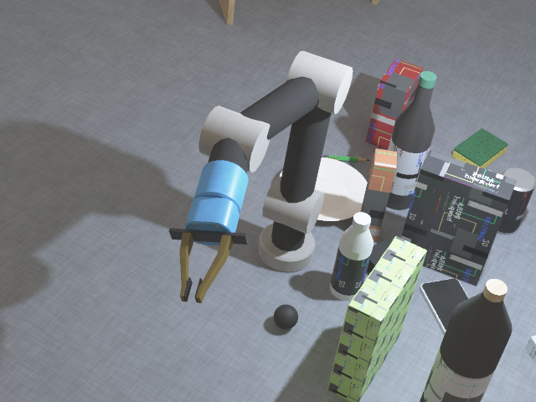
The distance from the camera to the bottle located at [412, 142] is 1.73 m.
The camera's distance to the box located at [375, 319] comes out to 1.36 m.
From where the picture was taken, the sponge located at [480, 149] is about 1.97 m away.
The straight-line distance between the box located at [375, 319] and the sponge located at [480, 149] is 0.74 m.
